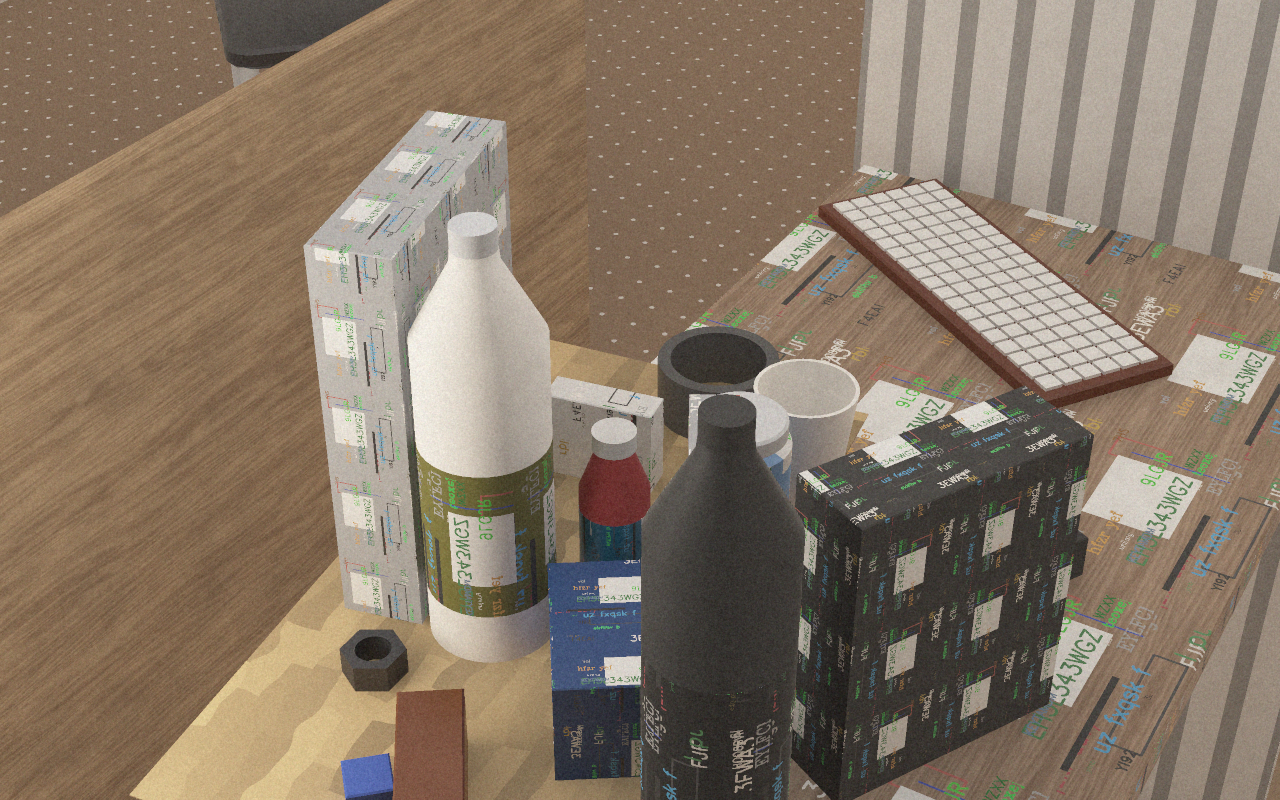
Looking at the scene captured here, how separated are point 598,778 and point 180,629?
2.079 feet

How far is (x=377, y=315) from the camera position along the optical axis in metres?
1.156

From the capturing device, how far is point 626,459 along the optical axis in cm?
122.7

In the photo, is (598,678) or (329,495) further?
(329,495)

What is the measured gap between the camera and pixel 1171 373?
5.082 feet

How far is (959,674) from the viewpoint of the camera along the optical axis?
3.796 feet

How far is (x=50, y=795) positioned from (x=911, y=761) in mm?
791

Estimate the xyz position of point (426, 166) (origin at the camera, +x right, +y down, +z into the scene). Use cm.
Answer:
(-13.9, -15.2, 122.8)

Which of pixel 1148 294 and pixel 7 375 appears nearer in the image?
pixel 7 375

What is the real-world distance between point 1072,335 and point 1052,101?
265mm

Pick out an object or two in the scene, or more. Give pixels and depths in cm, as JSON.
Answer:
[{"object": "nut", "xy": [373, 649], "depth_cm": 126.0}, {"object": "box", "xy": [596, 668], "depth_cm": 114.5}]

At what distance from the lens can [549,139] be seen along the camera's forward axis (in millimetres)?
1986

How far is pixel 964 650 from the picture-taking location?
3.763ft

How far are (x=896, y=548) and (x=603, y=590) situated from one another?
0.226 meters

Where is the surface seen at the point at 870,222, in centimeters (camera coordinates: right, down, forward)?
(21.2, -16.3, 173.0)

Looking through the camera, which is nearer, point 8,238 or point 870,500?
point 870,500

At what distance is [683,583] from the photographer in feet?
3.216

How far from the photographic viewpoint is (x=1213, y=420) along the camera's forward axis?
149.9 centimetres
